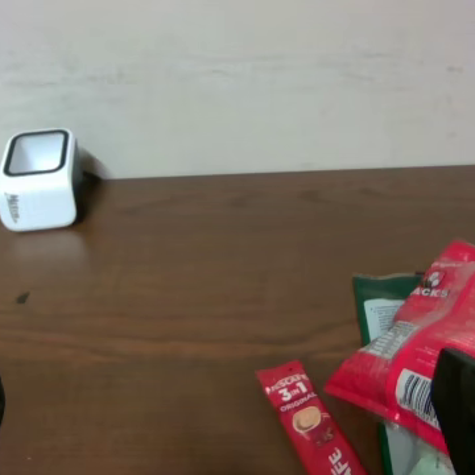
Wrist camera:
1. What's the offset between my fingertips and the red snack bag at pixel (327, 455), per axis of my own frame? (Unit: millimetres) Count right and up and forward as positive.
(66, -140, 95)
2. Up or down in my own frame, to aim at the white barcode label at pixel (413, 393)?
down
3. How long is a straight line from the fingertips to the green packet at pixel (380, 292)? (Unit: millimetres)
313
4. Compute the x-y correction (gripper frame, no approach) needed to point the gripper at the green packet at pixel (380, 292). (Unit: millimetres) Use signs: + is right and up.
(147, -127)
